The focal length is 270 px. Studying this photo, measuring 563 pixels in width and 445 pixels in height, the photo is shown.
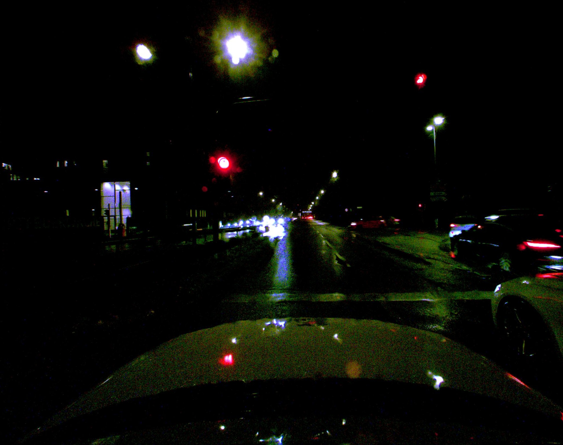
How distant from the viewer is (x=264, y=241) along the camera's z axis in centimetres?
1490

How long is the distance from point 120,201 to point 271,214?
20010 mm

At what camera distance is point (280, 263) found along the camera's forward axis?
9165 mm

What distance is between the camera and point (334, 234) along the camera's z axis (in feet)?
69.8

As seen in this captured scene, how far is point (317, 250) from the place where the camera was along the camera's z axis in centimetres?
1220

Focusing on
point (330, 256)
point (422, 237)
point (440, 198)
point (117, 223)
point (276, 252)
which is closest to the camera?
point (330, 256)

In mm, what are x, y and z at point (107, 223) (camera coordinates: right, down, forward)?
(-21389, 70, 34839)

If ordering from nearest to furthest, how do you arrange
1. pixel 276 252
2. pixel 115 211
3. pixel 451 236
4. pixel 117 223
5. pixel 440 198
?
pixel 276 252 → pixel 451 236 → pixel 440 198 → pixel 115 211 → pixel 117 223

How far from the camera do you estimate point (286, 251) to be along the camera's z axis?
1207cm

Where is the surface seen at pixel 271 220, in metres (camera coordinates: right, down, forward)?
(-1.55, -0.28, 50.48)

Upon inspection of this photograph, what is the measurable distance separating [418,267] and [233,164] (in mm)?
6701

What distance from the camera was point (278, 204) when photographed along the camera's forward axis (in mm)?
42245

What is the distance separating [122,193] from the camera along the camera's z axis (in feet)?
98.7

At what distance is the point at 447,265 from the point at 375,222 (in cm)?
1982

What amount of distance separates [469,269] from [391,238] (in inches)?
406

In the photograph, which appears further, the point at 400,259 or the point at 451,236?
the point at 451,236

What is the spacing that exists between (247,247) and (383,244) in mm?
6965

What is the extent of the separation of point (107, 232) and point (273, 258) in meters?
25.1

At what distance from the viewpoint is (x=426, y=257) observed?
9278 mm

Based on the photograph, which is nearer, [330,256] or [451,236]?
[330,256]

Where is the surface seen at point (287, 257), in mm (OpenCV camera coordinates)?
(281, 1357, 10335)

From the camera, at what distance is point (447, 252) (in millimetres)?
10113

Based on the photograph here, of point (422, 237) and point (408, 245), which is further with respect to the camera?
point (422, 237)
